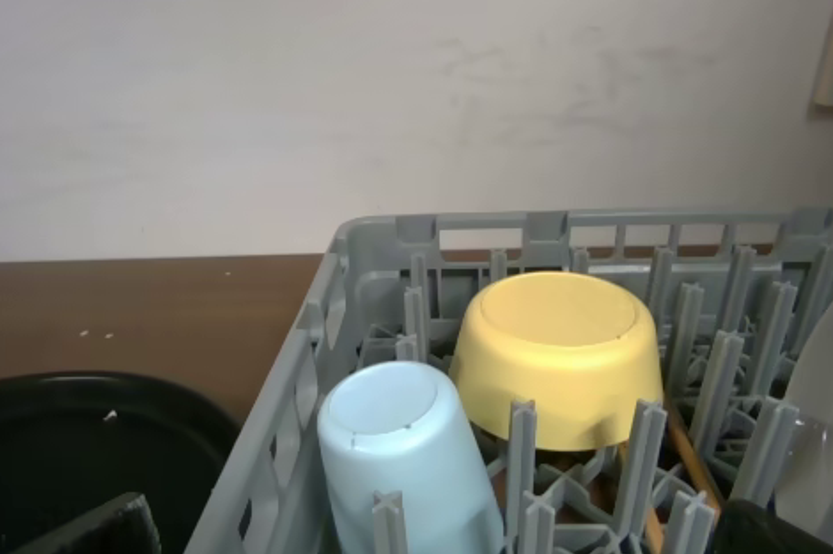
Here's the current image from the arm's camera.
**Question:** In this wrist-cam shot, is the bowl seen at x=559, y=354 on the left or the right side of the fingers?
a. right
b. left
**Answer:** a. right

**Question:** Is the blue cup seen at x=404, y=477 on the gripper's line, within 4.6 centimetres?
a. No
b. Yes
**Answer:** a. No

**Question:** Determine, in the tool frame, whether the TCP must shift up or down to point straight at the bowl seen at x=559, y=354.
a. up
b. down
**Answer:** b. down

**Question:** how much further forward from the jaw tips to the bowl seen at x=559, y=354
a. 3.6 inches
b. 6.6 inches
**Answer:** b. 6.6 inches

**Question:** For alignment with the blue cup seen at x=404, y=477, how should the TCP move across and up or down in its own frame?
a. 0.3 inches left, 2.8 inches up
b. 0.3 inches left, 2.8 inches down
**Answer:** b. 0.3 inches left, 2.8 inches down

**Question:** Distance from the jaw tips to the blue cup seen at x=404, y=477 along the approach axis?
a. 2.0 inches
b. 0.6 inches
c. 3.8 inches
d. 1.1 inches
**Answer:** c. 3.8 inches

